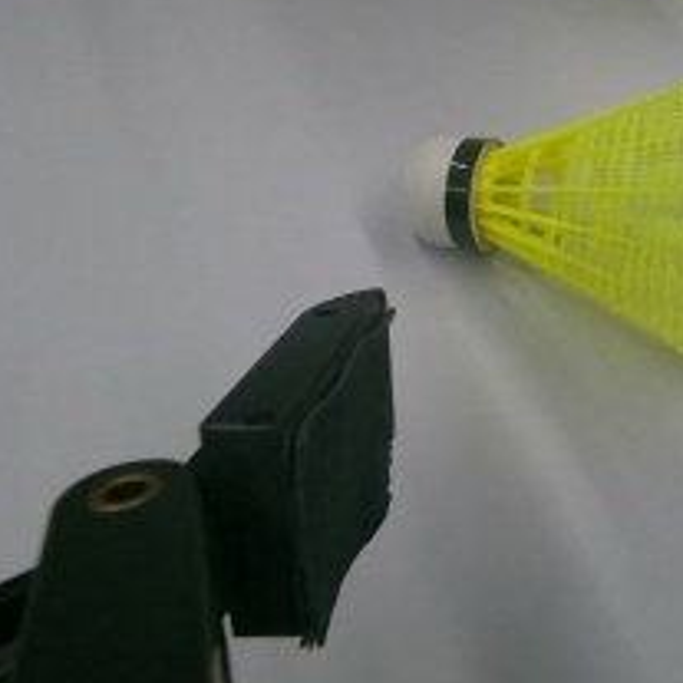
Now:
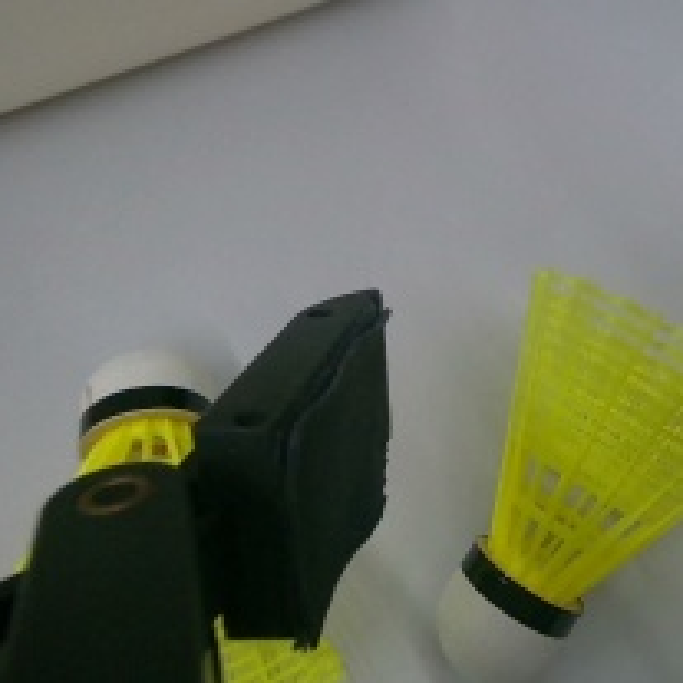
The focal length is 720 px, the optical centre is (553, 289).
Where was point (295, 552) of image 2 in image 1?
on the gripper
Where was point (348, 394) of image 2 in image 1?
on the gripper
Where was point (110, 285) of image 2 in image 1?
out of view
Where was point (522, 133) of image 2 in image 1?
out of view
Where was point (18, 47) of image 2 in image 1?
out of view
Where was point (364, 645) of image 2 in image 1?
out of view
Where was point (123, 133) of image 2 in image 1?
out of view
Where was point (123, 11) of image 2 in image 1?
out of view
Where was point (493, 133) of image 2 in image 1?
out of view
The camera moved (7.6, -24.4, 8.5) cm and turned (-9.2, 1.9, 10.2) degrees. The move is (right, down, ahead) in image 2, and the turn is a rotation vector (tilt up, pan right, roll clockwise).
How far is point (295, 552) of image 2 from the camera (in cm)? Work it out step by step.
Match in image 1: it moves with the camera, so can't triangulate
Depth by eye ≈ 6.8 cm
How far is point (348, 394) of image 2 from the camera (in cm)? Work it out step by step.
Match in image 1: it moves with the camera, so can't triangulate
Depth by eye ≈ 8.1 cm
